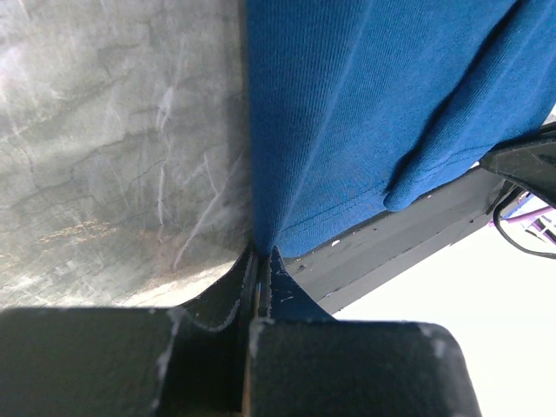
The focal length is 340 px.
Q: What's the camera-distance offset of the blue cloth at pixel [348, 129] beyond point [274, 89] (meters)?
A: about 0.033 m
Q: Need depth of point [531, 398] from the camera. (in meters)
A: about 0.374 m
Q: Point [203, 223] vs point [278, 315]: is the first one farther from the camera?
A: yes
Q: Tell me which of point [500, 210] and point [291, 164] is more distant from the lens.
A: point [500, 210]
